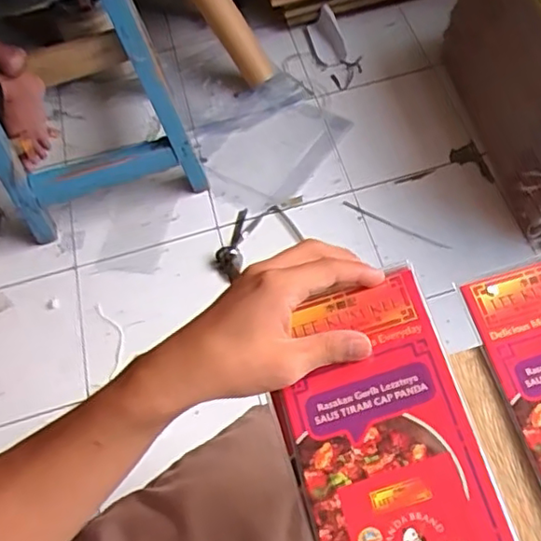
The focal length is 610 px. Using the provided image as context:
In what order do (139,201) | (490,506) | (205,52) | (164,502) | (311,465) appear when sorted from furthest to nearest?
1. (205,52)
2. (139,201)
3. (164,502)
4. (311,465)
5. (490,506)

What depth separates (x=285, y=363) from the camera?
0.375 metres

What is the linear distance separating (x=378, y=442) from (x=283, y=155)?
4.281ft

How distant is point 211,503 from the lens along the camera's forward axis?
1.652 feet

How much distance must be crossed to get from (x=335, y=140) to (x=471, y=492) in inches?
52.52

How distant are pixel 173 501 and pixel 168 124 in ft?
3.470

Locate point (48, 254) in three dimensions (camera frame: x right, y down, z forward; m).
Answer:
(-0.519, -0.037, 1.539)

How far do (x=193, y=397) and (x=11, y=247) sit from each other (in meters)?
1.336

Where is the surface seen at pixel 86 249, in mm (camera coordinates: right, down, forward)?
(-426, -48, 1515)

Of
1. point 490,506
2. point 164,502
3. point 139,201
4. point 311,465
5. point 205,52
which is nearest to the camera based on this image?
point 490,506

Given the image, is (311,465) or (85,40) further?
(85,40)

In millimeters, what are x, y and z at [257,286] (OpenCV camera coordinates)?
(-7, 10, 382)

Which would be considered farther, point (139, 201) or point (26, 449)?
point (139, 201)

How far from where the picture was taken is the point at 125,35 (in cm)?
121.5

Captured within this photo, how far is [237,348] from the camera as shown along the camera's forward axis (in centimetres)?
36.7

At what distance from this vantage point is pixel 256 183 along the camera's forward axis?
1595 millimetres

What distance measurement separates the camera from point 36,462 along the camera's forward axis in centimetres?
39.8

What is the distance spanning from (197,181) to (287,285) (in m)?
1.190

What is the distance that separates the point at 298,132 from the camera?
64.23 inches

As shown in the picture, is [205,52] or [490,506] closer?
[490,506]

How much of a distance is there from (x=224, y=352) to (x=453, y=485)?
0.160 metres

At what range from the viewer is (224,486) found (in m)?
0.513

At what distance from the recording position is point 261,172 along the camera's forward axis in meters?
1.600
